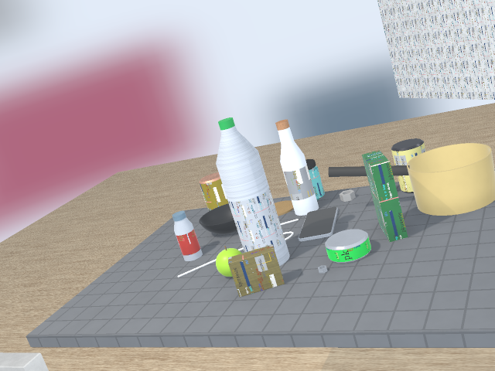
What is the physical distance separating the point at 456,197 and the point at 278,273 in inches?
15.27

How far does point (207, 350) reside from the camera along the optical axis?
280.6 cm

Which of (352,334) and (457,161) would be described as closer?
(352,334)

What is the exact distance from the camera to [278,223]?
1.21 metres

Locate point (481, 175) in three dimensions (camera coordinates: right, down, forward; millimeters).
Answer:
(459, -21, 1173)

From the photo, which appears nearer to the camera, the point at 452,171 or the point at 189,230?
the point at 452,171

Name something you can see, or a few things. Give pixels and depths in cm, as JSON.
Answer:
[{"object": "box", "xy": [384, 195], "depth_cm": 113.6}, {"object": "can", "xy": [348, 246], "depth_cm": 112.1}]

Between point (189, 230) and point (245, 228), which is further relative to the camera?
point (189, 230)

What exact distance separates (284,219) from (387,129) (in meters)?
4.42

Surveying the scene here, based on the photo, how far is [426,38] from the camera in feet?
19.86

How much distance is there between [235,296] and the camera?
1139mm

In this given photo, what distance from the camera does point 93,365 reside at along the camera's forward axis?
299.0 cm

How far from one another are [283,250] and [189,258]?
266 mm

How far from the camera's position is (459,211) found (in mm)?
1190

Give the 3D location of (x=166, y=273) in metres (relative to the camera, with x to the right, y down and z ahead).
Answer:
(-0.182, 0.200, 1.349)

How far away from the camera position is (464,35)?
5.57 m

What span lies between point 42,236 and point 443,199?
16.717 ft

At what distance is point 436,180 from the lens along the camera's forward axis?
1184mm
